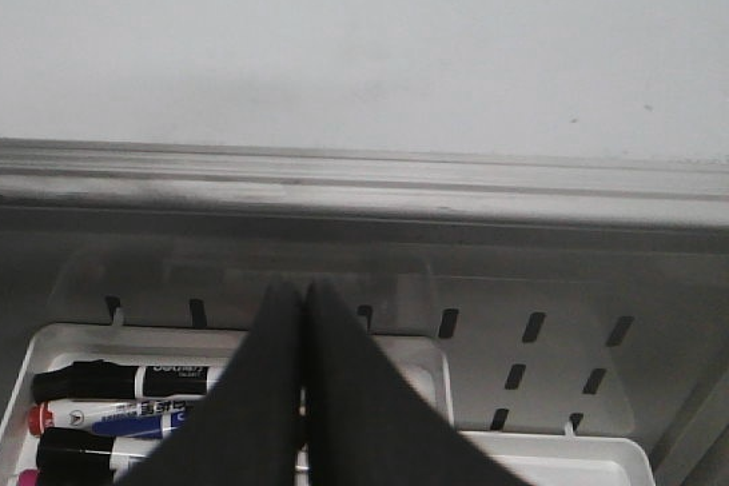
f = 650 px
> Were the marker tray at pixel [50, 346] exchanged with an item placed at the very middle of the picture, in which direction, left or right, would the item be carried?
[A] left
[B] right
[A] left
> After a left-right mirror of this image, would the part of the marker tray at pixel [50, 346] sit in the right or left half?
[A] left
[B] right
[B] right
